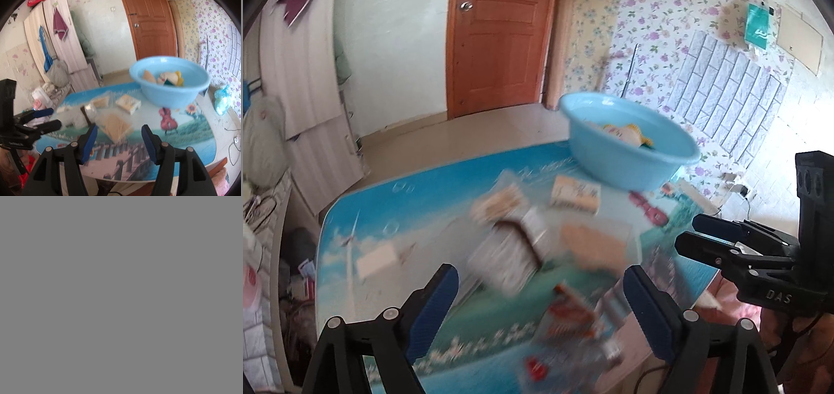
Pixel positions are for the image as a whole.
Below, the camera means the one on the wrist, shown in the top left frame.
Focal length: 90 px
Input: How far away does the surface at (x=122, y=38) sit from the point where this was shot?
Output: That's 131 centimetres.
Input: the basin near (x=170, y=90) vs the tan packet near (x=115, y=128), which is further away
Output: Farther: the tan packet
Input: Based on this photo, what's the distance between the tan packet near (x=115, y=128) and the basin near (x=170, y=90)?
Output: My estimate is 14 centimetres.
Input: Between the surface at (x=75, y=172) and the surface at (x=132, y=40), what's closest to the camera?
Output: The surface at (x=75, y=172) is closest.
Input: 99 centimetres — is the surface at (x=110, y=72) closer than that to the camera? Write 1 for yes and 0 for no.
Output: 0
Input: Report the point-to-point distance between the surface at (x=161, y=91) and the surface at (x=106, y=79).
Output: Roughly 166 centimetres.
Input: From this vantage point, how far off is the surface at (x=106, y=79)?
Output: Around 176 centimetres.
Input: How far is the surface at (x=110, y=72) to the surface at (x=162, y=145)?
Output: About 177 centimetres.
